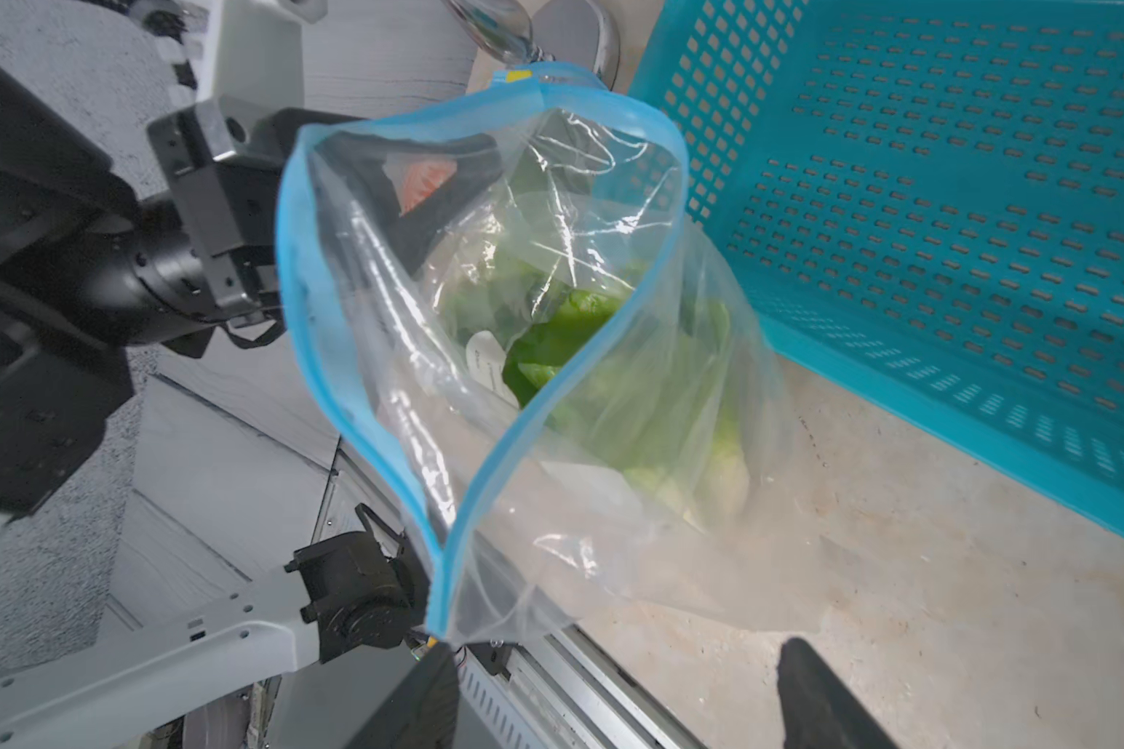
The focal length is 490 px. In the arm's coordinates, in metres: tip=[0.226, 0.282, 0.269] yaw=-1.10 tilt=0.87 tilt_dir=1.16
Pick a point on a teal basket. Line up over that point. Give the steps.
Teal basket: at (1002, 113)
Where the gripper would land: (875, 519)
Gap right in the picture ≈ 0.082 m
Gap up in the picture ≈ 0.215 m
Picture right, in the arm's axes = (cos(yaw), sin(yaw)) = (cos(-1.10), sin(-1.10)) = (0.454, -0.891)
Picture up, in the arm's axes = (-sin(yaw), cos(yaw)) = (0.891, 0.454)
Move = gap right * picture right + gap up * picture up = 0.082 * (0.454, -0.891) + 0.215 * (0.891, 0.454) = (0.229, 0.025) m
Goal = tip + move = (0.226, 0.282) + (0.229, 0.025) = (0.455, 0.307) m
Distance to move = sqrt(0.229^2 + 0.025^2) = 0.230 m
Lined up already (within 0.02 m)? 0.230 >= 0.02, so no
